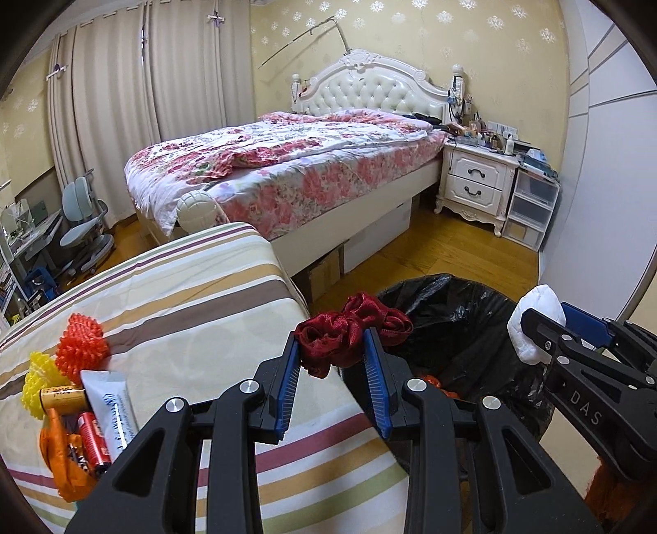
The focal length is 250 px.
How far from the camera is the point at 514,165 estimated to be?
1122 mm

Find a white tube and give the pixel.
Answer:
[109,407]

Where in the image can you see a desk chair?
(82, 222)

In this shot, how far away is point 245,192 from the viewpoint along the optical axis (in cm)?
56.9

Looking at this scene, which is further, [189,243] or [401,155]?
[401,155]

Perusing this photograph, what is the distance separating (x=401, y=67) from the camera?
58.07 inches

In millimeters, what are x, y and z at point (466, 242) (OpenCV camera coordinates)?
(842, -216, 1403)

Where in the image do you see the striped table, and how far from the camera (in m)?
(185, 312), 0.204 m

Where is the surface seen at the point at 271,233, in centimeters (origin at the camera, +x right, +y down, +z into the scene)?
(-17.1, -12.2, 69.0)

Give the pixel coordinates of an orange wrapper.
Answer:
(58,460)

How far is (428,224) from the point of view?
156.2cm

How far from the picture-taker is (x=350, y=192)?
885 mm

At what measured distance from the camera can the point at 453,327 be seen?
316 mm

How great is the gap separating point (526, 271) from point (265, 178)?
1443 mm

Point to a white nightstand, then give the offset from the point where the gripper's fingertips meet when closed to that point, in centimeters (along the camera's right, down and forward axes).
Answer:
(476, 181), offset (93.9, -65.2, 121.9)

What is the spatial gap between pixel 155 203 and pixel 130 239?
6.007 feet

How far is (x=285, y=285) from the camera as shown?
0.24 meters

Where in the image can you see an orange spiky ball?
(82, 347)

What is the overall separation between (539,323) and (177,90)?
10.046ft

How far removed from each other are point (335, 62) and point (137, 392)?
9.070 feet

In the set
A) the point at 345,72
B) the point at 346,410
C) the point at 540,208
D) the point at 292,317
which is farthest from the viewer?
the point at 345,72

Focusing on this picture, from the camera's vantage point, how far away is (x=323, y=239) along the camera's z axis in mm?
890

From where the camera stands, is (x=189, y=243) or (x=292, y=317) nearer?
(x=292, y=317)
